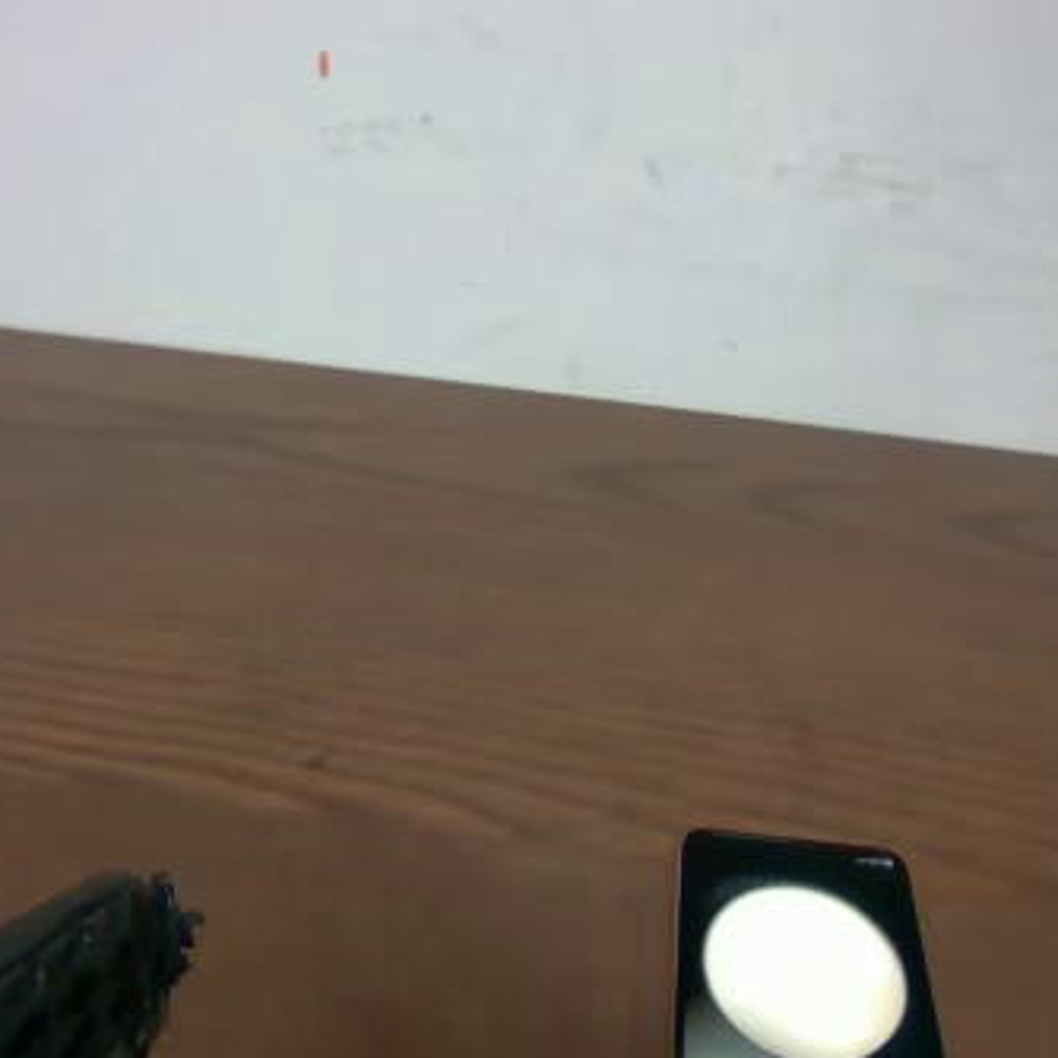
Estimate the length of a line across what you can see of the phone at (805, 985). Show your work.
Physical size ≈ 7.0 cm
Endpoints: (676, 985), (929, 985)
Size in pixels = 929 − 676 = 253 px
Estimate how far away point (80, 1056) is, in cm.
8.6
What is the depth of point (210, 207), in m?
0.56
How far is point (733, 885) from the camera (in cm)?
30.0
